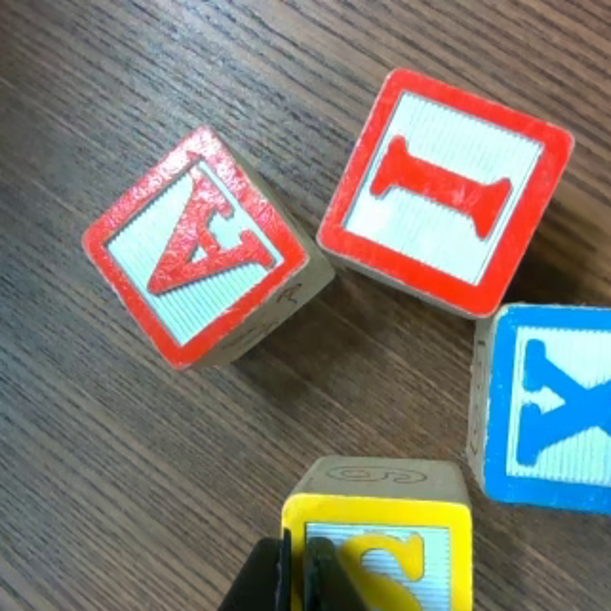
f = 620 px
How does the arm need to move the fingertips, in the gripper frame, to reach the red-lettered wooden cube at column 202, row 256? Say it as you would aloud. Left: two centimetres; up: four centimetres; forward: three centimetres
